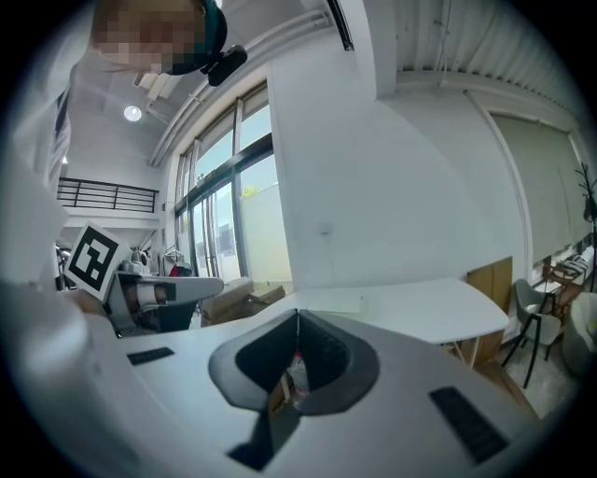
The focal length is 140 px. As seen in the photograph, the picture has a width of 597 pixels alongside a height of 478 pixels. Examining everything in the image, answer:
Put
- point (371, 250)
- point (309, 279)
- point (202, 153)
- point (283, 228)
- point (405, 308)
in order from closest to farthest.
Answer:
point (405, 308)
point (371, 250)
point (309, 279)
point (283, 228)
point (202, 153)

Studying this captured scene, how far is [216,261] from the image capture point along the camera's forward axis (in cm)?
229.7

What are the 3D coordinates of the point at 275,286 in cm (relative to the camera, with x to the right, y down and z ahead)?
(-21.4, 42.9, 126.6)

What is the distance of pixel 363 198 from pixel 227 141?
3041 mm

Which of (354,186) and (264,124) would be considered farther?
(264,124)

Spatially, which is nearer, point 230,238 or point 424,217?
point 424,217

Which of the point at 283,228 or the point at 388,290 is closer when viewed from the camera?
the point at 388,290

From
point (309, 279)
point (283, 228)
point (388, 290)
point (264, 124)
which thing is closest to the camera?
point (388, 290)

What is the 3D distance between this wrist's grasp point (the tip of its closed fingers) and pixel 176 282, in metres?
0.14

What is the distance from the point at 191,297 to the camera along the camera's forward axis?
0.14 m

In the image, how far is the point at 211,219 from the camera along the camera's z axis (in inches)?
94.13

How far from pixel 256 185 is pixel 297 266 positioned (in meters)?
1.44

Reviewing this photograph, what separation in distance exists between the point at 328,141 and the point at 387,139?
20.76 inches

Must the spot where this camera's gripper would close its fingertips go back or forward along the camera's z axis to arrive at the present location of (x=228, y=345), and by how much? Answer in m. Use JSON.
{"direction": "back", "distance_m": 0.048}

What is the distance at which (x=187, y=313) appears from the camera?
0.15 meters

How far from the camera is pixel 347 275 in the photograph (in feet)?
3.54

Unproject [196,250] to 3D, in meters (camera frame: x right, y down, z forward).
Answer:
(-2.182, 0.228, 2.625)

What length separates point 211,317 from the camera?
774 mm

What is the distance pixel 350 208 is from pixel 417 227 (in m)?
0.54

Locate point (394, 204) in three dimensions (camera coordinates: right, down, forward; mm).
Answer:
(724, -266, 937)

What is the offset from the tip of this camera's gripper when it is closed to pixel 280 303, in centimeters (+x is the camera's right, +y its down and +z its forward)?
(-12.1, 39.2, 82.3)

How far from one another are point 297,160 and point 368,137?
2.298ft

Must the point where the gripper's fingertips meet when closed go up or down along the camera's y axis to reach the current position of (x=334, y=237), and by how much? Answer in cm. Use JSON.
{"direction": "up", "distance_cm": 7.2}

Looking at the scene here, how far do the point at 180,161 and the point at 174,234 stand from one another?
242.6 centimetres

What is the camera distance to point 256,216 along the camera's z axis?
1956 millimetres

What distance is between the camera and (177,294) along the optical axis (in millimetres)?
128

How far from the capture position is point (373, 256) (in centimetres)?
99.8
